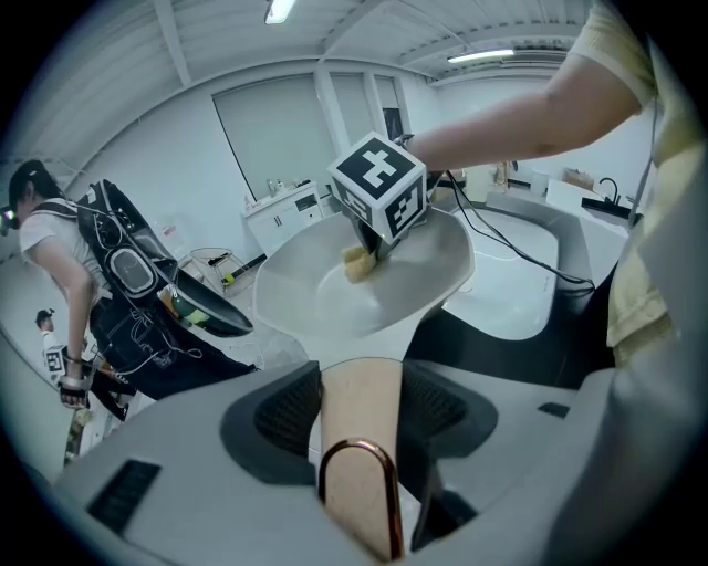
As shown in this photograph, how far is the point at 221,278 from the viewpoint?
2140 millimetres

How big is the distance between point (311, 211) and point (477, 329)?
7.703 feet

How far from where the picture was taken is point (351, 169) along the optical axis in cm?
12.9

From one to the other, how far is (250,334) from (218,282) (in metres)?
1.321

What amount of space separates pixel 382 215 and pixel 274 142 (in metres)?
2.953

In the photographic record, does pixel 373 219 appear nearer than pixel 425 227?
Yes

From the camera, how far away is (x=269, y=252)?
202.0 centimetres

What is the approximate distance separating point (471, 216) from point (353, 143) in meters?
3.170

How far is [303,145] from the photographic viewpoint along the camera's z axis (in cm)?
215.3

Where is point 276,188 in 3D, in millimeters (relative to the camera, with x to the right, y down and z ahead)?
(-1179, -1332, 2081)

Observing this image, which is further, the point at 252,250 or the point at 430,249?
the point at 252,250

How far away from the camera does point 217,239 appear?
1.937 meters

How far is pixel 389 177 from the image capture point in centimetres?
12.5

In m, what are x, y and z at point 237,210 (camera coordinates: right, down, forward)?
(-1.716, -1.001, 1.968)

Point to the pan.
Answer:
[366, 284]

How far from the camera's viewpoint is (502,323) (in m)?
0.197

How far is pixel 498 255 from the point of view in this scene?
30.5 centimetres
